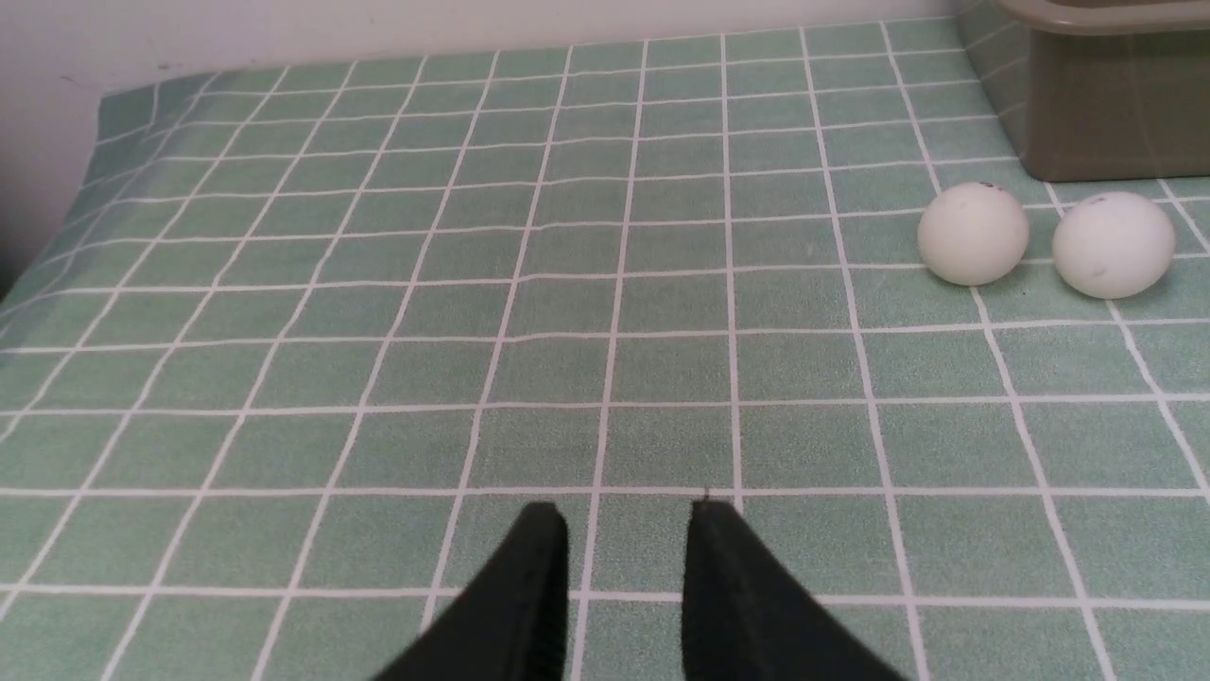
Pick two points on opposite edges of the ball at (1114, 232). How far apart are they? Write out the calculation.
Physical size ≈ 3.9 cm
Endpoints: (1114, 192), (1114, 298)
Apparent size = 298 - 192 = 106 px
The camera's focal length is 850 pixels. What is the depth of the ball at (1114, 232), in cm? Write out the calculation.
Distance from the camera = focal length * physical size / apparent size = 850 * 3.9 / 106 = 31.3 cm
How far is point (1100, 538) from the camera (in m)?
0.26
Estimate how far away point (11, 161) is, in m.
0.64
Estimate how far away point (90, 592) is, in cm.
28.0
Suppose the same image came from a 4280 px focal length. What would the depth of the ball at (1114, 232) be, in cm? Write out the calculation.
Distance from the camera = focal length * physical size / apparent size = 4280 * 3.9 / 106 = 157.5 cm
